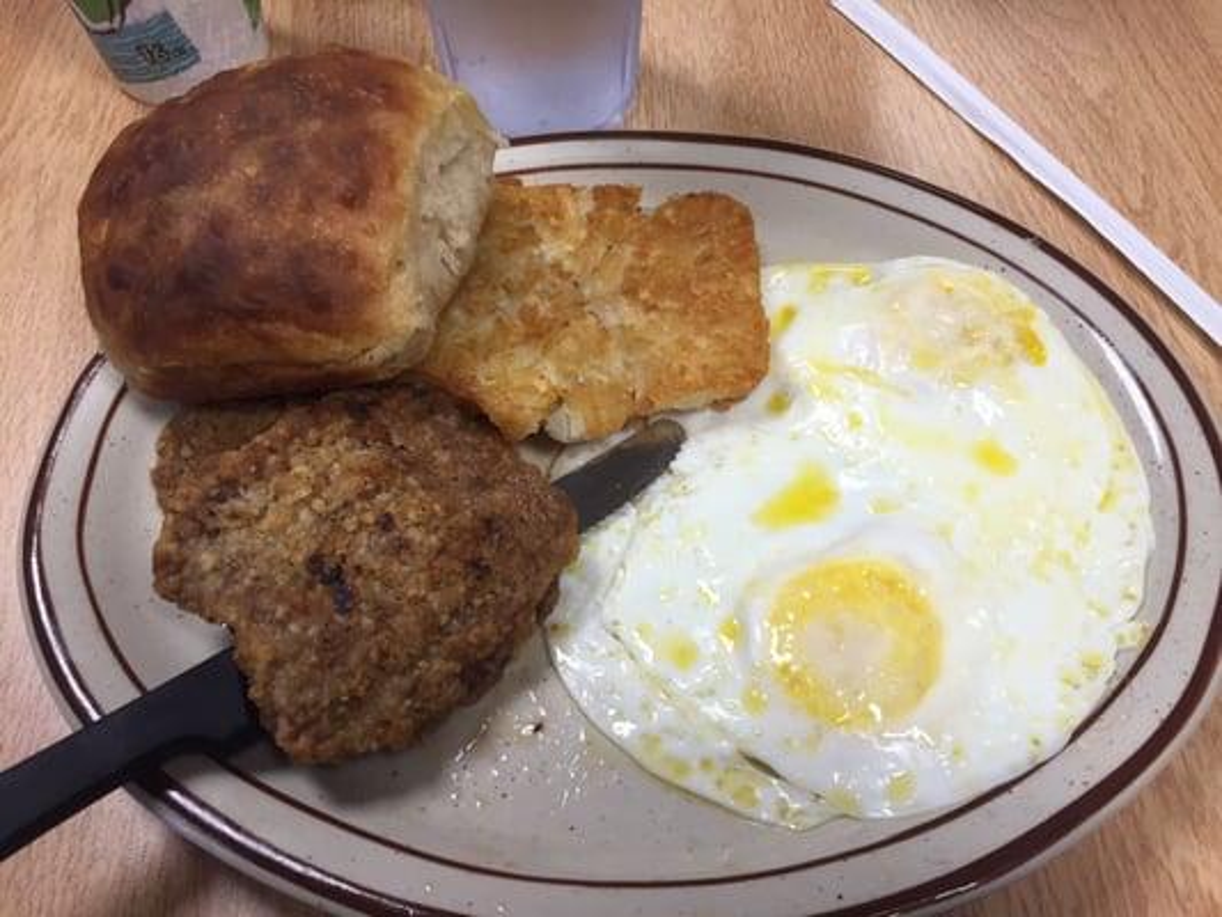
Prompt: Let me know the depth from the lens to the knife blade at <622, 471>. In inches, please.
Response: From where the picture was taken, the knife blade at <622, 471> is about 16 in away.

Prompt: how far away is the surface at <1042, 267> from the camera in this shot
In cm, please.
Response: From where the picture was taken, the surface at <1042, 267> is about 42 cm away.

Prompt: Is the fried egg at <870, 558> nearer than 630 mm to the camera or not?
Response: yes

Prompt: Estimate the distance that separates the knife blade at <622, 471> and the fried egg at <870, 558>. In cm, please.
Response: Between the knife blade at <622, 471> and the fried egg at <870, 558>, the distance is 6 cm.

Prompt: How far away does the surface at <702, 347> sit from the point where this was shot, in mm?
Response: Looking through the camera, the surface at <702, 347> is about 412 mm away.

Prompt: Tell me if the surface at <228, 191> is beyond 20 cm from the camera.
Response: yes

